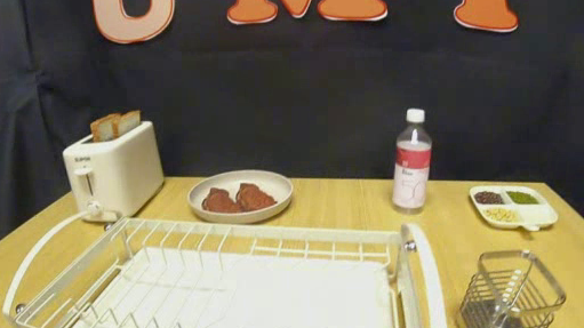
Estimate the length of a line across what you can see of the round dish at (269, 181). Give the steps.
Real span ≈ 19.1 cm
Opposite edges: (188, 196), (292, 196)
Span in the image = 292 − 188 = 104 px
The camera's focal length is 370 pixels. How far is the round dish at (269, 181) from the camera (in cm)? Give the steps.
Distance from the camera = focal length × real span / span in the image = 370 × 19.1 / 104 = 68.0 cm
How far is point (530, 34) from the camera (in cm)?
53.4
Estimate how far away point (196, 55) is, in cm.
77.7
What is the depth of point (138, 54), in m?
0.81
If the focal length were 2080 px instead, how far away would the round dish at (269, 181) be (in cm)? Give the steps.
Distance from the camera = focal length × real span / span in the image = 2080 × 19.1 / 104 = 382.0 cm
